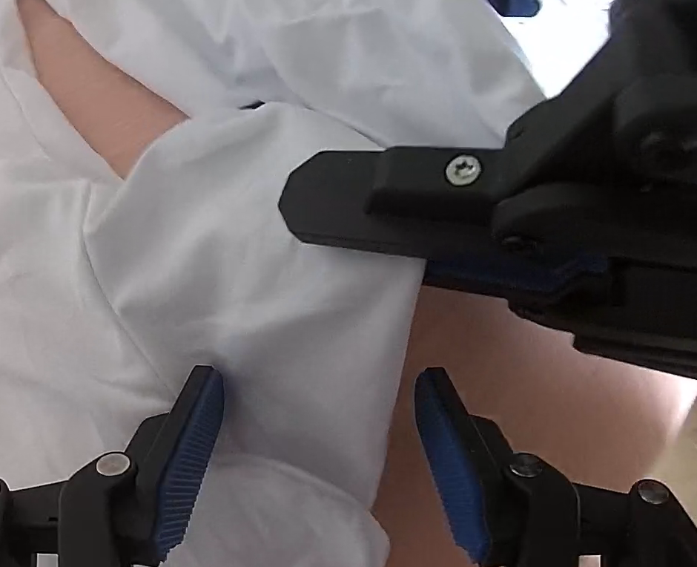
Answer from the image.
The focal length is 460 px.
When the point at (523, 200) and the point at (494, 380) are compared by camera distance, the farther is the point at (494, 380).
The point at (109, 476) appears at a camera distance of 6 cm.
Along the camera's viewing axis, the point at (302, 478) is 10 cm out.
